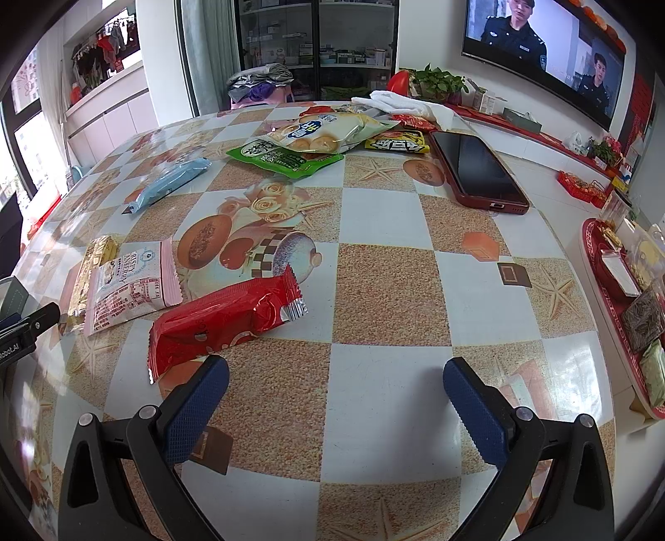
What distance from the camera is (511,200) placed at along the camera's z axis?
0.173 metres

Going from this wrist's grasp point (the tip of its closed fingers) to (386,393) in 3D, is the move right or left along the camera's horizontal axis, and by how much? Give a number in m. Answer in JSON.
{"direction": "right", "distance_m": 0.021}

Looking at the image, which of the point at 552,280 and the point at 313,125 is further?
the point at 313,125

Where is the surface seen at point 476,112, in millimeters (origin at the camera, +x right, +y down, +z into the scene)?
(968, -1172, 1269)

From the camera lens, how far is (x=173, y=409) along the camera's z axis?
6.2 cm

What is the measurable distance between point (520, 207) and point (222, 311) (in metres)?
0.235

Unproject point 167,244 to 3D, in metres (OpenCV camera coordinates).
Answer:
(-0.112, -0.026, 0.144)

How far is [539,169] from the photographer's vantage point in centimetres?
145.0

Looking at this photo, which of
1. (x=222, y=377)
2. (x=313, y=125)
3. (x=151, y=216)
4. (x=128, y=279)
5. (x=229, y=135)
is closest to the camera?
(x=222, y=377)

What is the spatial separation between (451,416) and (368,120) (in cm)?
25.3

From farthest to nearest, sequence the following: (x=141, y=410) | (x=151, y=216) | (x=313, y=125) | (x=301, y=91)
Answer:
(x=301, y=91) → (x=313, y=125) → (x=151, y=216) → (x=141, y=410)

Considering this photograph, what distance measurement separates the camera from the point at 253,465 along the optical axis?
0.084 m

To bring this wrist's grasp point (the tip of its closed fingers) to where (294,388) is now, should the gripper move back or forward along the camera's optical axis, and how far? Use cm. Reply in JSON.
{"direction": "back", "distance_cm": 2.4}

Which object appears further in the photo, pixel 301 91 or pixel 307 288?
pixel 301 91

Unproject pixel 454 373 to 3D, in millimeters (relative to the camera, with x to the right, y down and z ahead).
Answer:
(49, 37, 93)

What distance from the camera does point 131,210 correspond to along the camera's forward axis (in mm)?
194

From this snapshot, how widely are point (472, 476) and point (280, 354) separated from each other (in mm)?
107

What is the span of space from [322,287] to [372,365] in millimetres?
50

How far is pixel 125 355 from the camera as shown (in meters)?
0.109

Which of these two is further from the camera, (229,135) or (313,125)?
(229,135)

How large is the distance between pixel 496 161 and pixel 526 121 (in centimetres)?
187.5

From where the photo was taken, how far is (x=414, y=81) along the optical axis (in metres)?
1.232

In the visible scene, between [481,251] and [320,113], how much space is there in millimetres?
226

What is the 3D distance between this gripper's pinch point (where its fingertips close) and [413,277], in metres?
0.061

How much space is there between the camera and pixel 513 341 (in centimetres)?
11.5

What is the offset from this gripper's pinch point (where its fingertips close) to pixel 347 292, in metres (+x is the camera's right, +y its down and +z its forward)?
(0.005, -0.032, 0.007)

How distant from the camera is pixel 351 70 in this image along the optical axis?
1157 millimetres
